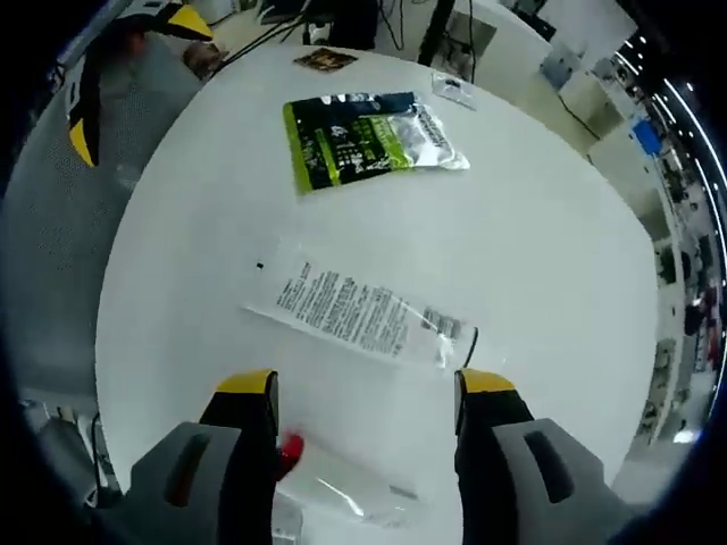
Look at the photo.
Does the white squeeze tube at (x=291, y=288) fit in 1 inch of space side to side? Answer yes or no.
no

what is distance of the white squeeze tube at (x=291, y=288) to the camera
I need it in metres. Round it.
approx. 0.15 metres

